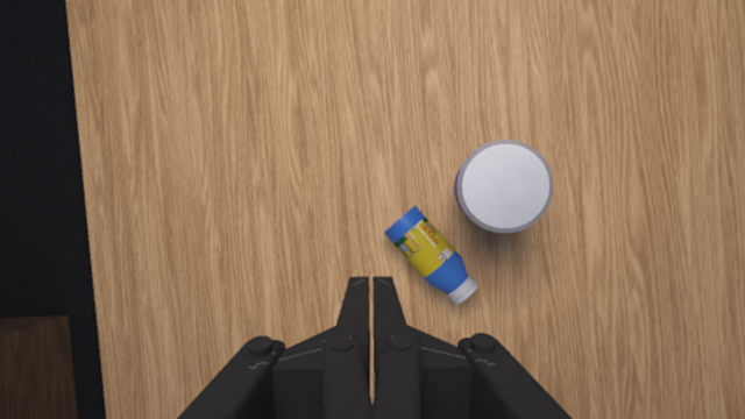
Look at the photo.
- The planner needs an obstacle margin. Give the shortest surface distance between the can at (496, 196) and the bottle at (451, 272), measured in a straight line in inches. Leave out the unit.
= 1.2
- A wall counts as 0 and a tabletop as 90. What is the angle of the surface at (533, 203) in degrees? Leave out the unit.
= 90
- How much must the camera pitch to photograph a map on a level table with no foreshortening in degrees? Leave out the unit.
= 9
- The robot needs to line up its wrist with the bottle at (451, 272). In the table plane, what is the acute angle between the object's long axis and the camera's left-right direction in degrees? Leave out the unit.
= 48
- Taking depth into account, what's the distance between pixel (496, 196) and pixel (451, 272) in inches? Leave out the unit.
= 4.2
